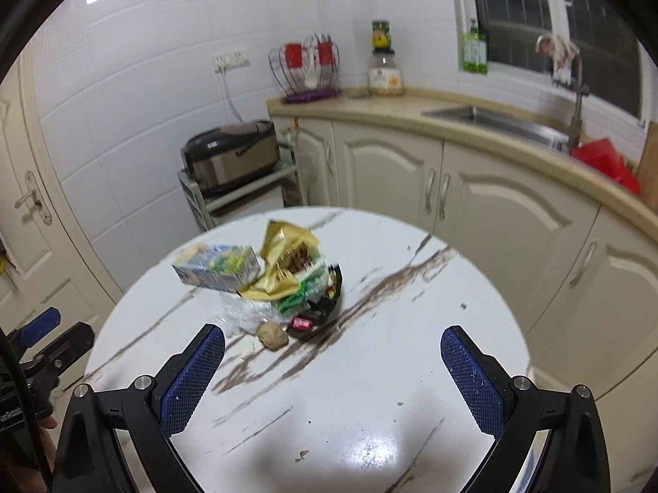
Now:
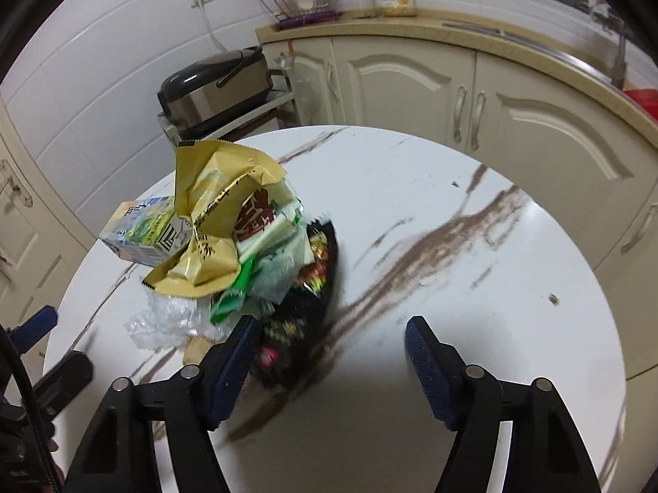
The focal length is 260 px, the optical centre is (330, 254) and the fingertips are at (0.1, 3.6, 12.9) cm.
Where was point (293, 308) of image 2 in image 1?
[322, 305]
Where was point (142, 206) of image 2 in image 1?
[213, 249]
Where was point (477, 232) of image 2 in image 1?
[418, 273]
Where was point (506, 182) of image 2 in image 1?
[442, 245]
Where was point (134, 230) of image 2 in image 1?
[214, 263]
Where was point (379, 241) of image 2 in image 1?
[363, 279]
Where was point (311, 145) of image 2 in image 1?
[321, 221]
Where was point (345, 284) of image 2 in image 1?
[345, 299]
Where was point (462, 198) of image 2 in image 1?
[412, 256]
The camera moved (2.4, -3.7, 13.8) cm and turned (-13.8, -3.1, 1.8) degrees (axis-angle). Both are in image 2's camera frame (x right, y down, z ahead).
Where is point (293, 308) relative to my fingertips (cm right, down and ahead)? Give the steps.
Same point in image 1: (322, 305)
Lens distortion: small
Corrected for the turn = (322, 305) rotated by (13.8, 3.1, -1.8) degrees = (337, 242)
Shift in y = 242 - 308 = -66 px
Pixels from centre = 242 - 254 = -12 px
Depth = (focal length * move down - pixels from centre * move ahead) / shift = (260 * (-3.7) - (-12) * 13.8) / (-66) = (-962 - (-165.6)) / (-66) = -796.4 / (-66) = 12.1 cm
Right of the camera = (x - centre x) * depth / focal length = (293 - 330) * 12.1 / 260 = -1.7 cm
Down from the camera = (y - centre y) * depth / focal length = (308 - 254) * 12.1 / 260 = 2.5 cm
From the fingertips = (right, down, depth) - fingertips = (-1.7, 2.5, 12.1) - (0.1, 3.6, 12.9) = (-1.8, -1.1, -0.8) cm
Would the fingertips close on that exact spot? maybe
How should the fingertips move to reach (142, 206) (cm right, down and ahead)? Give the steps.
Same point in image 1: (213, 249)
Lens distortion: too large to triangulate
Depth: about 18.0 cm
Right of the camera: about -16.5 cm
Down from the camera: about -4.2 cm
From the fingertips = (right, down, depth) - fingertips = (-16.5, -4.2, 18.0) - (0.1, 3.6, 12.9) = (-16.6, -7.8, 5.1) cm
Would the fingertips close on that exact spot? no
